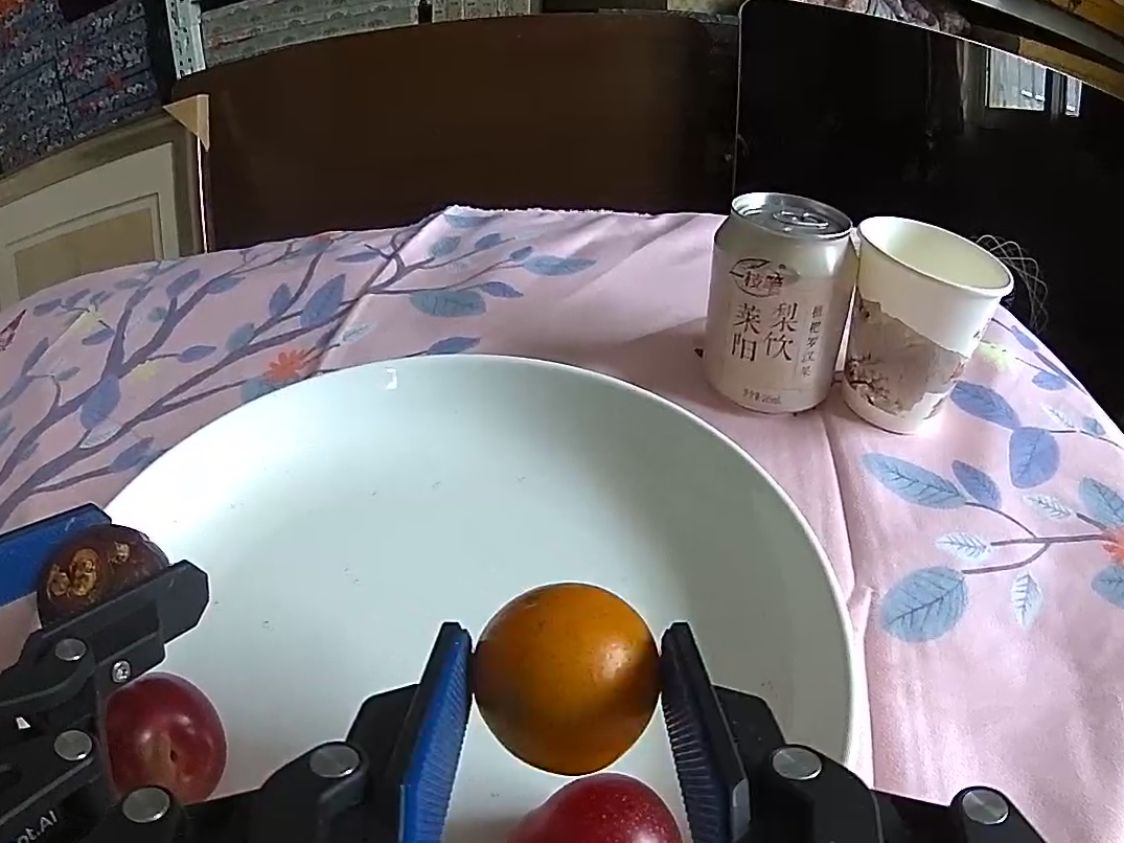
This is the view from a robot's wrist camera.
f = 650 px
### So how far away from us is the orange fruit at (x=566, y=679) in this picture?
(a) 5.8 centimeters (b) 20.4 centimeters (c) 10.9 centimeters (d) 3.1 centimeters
c

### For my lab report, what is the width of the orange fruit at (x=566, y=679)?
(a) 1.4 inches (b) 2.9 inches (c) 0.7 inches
a

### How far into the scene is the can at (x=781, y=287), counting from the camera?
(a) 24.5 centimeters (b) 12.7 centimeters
a

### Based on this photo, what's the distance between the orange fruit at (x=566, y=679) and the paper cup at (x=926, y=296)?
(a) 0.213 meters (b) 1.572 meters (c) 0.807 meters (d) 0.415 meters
a

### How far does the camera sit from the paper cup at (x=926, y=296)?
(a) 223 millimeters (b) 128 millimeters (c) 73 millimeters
a

